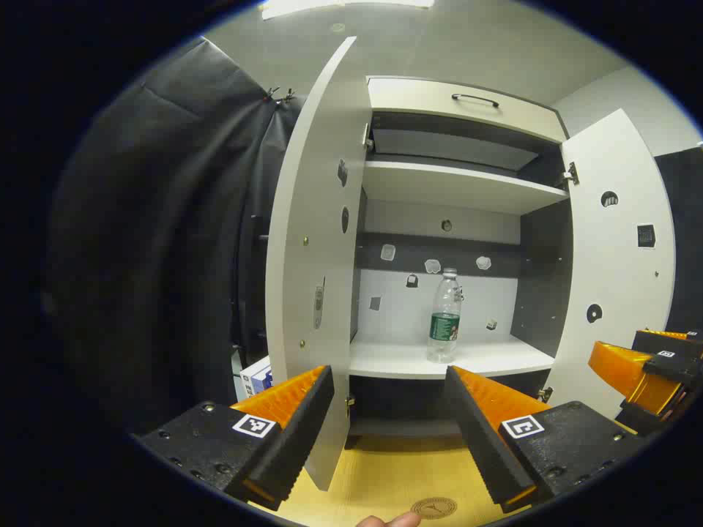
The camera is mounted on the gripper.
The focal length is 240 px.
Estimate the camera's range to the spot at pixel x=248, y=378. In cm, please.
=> 43.1 cm.
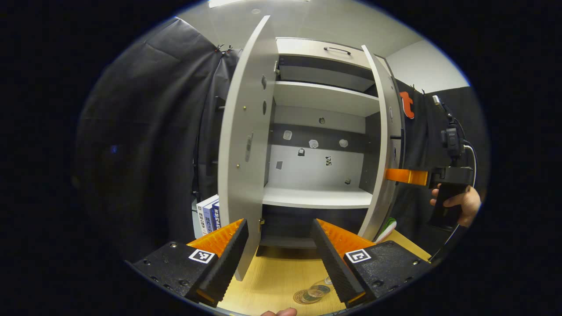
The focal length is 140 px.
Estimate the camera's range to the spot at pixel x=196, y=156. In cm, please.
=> 65.7 cm.
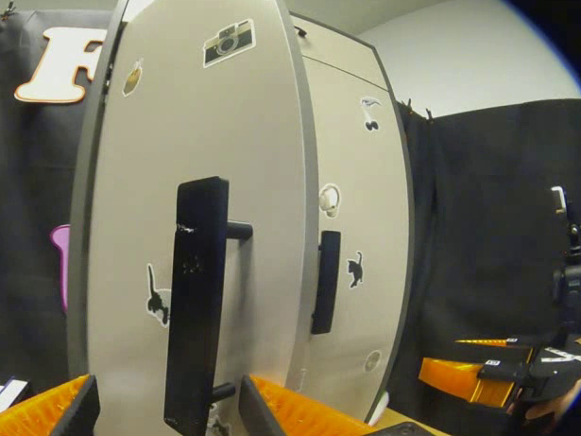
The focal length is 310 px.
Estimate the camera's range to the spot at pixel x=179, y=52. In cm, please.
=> 22.1 cm.
